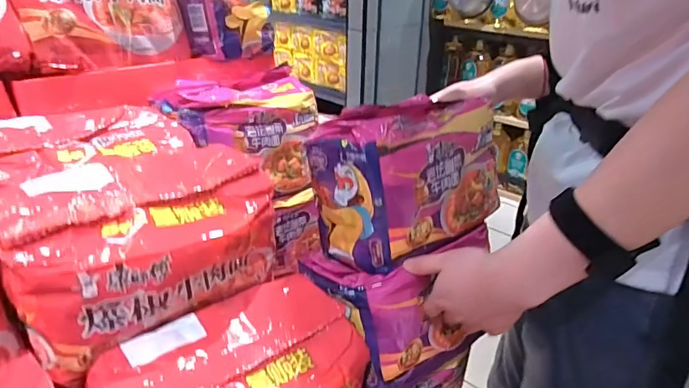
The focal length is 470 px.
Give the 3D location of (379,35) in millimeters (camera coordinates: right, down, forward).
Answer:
(190, -824, 2484)

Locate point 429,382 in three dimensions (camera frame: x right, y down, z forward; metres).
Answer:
(0.104, 0.229, 0.552)

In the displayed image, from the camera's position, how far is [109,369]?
363 millimetres

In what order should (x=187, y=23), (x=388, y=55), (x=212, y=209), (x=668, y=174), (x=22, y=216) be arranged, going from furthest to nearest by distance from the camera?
1. (x=388, y=55)
2. (x=187, y=23)
3. (x=212, y=209)
4. (x=22, y=216)
5. (x=668, y=174)

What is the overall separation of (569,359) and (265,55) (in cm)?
58.8

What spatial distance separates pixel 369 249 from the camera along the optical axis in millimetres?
458

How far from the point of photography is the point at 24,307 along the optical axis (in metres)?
0.340

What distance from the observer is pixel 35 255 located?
32.6 centimetres

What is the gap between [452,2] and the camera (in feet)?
8.319

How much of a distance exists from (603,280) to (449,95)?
27.6cm

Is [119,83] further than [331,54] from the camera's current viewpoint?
No

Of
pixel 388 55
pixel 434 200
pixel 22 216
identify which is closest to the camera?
pixel 22 216

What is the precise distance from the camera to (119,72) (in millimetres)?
605

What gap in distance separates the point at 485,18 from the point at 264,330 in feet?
8.050

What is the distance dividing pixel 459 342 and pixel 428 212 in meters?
0.177

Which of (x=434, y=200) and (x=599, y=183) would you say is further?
(x=434, y=200)

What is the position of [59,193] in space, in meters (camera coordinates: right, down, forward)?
(-0.218, 0.000, 0.382)

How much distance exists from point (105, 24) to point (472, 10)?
2269 mm

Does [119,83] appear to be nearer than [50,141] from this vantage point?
No

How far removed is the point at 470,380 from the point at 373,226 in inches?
41.04

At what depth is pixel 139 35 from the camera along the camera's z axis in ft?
2.025

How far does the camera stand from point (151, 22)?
0.625 m

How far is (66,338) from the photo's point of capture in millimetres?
351
